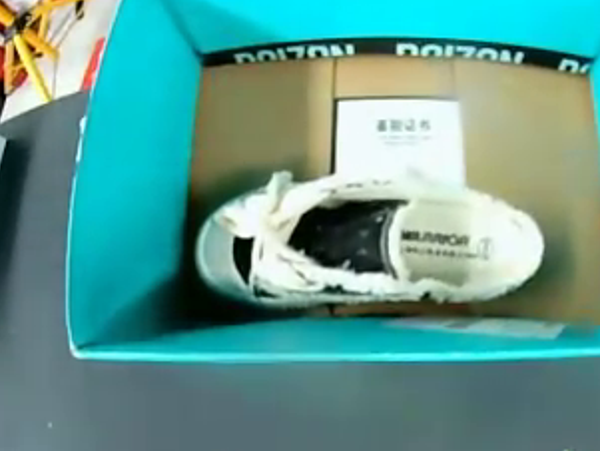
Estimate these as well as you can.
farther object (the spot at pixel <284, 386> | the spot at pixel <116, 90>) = the spot at pixel <284, 386>
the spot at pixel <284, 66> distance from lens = 0.400 m
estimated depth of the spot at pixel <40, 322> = 0.424 m
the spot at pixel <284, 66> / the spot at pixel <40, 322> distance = 0.382 m
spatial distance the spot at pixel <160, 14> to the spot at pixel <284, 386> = 0.343 m
